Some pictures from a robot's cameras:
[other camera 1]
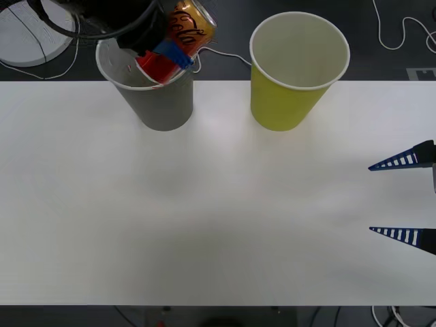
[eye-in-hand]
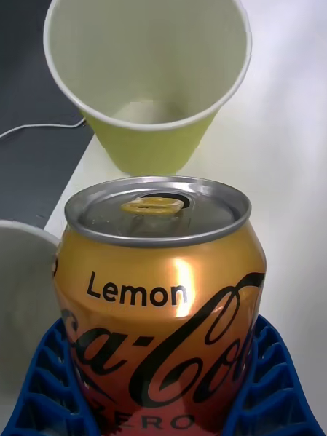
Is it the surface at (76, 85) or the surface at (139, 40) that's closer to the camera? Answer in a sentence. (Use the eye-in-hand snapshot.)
Weighing the surface at (76, 85) against the surface at (139, 40) for camera distance, the nearer is the surface at (76, 85).
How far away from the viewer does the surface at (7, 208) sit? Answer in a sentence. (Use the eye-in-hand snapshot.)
The camera sees the surface at (7, 208) at a depth of 1.26 m.
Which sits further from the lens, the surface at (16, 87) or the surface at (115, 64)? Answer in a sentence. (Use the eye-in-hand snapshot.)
When the surface at (115, 64) and the surface at (16, 87) are compared by camera distance, the farther is the surface at (16, 87).
